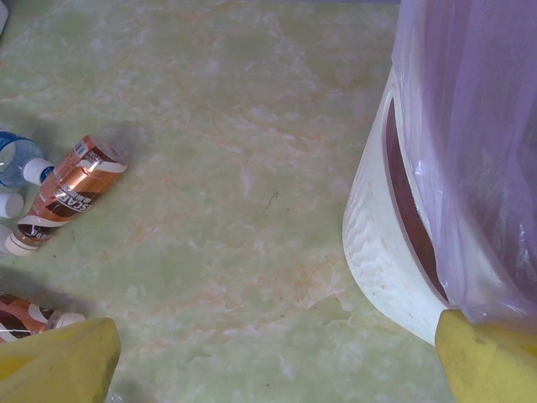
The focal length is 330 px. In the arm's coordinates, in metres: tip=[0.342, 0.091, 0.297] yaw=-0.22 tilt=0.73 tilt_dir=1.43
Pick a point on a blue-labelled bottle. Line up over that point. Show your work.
Blue-labelled bottle: pixel (23, 165)
Going straight down, the gripper lands at: (296, 309)
Error right in the picture ~ -0.319 m
Error up in the picture ~ 0.170 m
Picture right, in the arm's axes = (cos(yaw), sin(yaw)) = (cos(-0.22), sin(-0.22)) = (0.976, -0.218)
Picture up, in the arm's axes = (-sin(yaw), cos(yaw)) = (0.218, 0.976)
Move = error right * picture right + error up * picture up = -0.319 * (0.976, -0.218) + 0.170 * (0.218, 0.976) = (-0.274, 0.235) m
Target = tip + move = (0.342, 0.091) + (-0.274, 0.235) = (0.068, 0.326) m
Distance to move = sqrt((-0.274)**2 + 0.235**2) = 0.361 m
Already lined up (within 0.02 m)? 0.361 >= 0.02, so no
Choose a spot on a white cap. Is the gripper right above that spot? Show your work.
White cap: pixel (12, 201)
Going straight down, the gripper lands at: (296, 309)
Error right in the picture ~ -0.343 m
Error up in the picture ~ 0.132 m
Picture right, in the arm's axes = (cos(yaw), sin(yaw)) = (cos(-0.22), sin(-0.22)) = (0.976, -0.218)
Picture up, in the arm's axes = (-sin(yaw), cos(yaw)) = (0.218, 0.976)
Move = error right * picture right + error up * picture up = -0.343 * (0.976, -0.218) + 0.132 * (0.218, 0.976) = (-0.306, 0.204) m
Target = tip + move = (0.342, 0.091) + (-0.306, 0.204) = (0.036, 0.295) m
Distance to move = sqrt((-0.306)**2 + 0.204**2) = 0.368 m
Lined up (within 0.02 m)? 0.368 >= 0.02, so no
